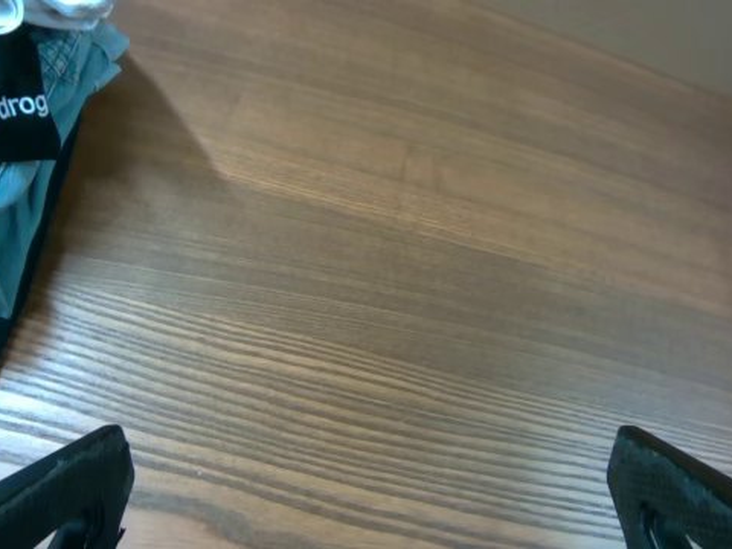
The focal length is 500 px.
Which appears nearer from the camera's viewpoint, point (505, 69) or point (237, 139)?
point (237, 139)

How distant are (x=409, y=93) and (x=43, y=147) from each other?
33.9 cm

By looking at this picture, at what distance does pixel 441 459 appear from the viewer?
34.3 cm

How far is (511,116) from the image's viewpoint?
54.0 centimetres

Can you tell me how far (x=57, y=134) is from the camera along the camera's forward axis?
1.019ft

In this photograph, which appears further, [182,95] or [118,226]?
[182,95]

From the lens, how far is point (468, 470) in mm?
344

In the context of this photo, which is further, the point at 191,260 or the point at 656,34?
the point at 656,34

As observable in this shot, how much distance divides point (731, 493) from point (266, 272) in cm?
33.6

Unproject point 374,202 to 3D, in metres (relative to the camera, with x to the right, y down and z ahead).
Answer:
(0.008, -0.063, 0.434)

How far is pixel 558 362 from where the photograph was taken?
1.332 feet

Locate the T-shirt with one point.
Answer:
[55, 11]

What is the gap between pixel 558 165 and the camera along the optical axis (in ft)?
1.71

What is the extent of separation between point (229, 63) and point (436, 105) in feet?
0.69

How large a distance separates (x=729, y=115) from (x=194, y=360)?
2.473ft

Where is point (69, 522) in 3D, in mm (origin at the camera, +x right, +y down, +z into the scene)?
(-47, 39, 78)

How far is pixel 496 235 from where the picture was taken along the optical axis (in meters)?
0.45

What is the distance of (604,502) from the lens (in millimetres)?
358
